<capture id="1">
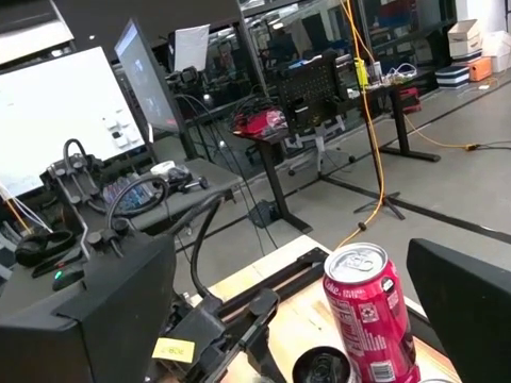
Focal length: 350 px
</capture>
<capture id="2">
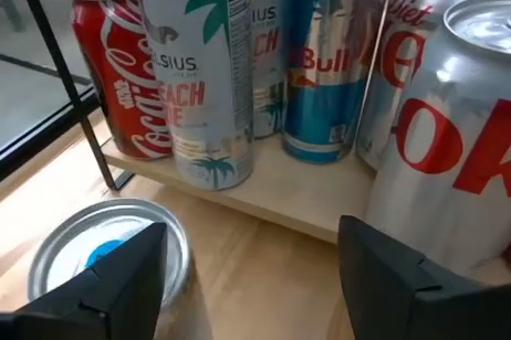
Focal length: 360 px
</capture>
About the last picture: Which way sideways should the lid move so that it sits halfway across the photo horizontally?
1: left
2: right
2
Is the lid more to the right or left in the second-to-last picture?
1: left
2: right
2
